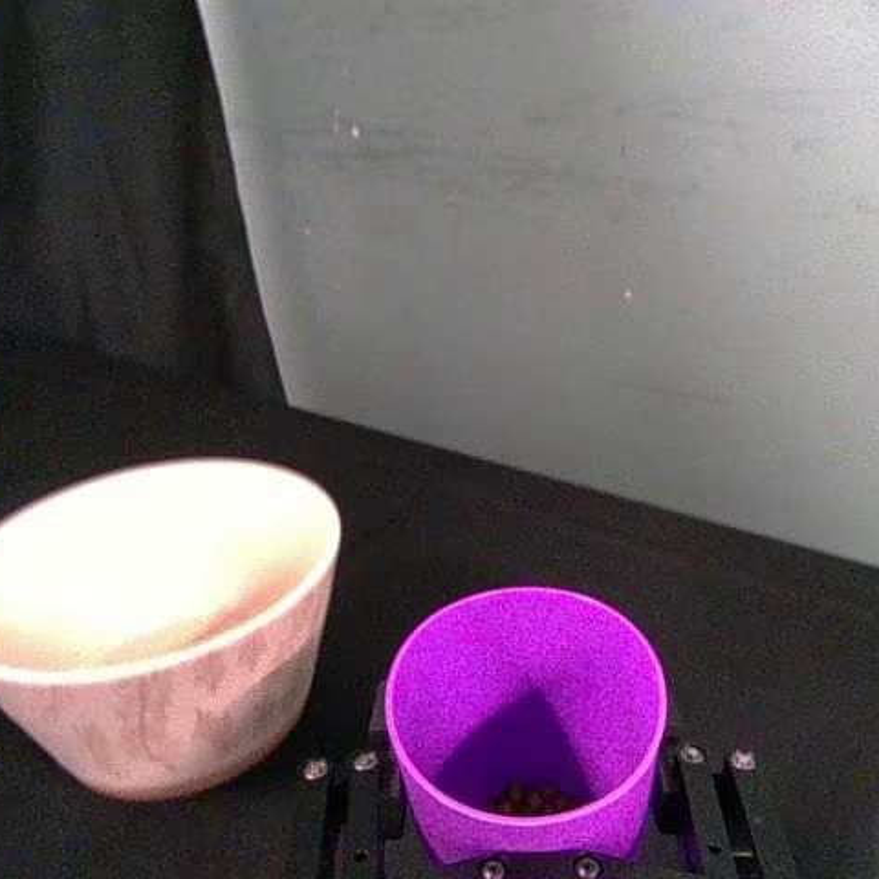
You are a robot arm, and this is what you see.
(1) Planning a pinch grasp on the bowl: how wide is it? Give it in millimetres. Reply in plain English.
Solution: 131mm or so.
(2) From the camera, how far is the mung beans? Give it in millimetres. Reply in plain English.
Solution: 165mm.
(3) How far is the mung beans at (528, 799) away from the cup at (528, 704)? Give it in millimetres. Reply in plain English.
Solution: Somewhere around 23mm.
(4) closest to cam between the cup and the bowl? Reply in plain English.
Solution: That's the cup.
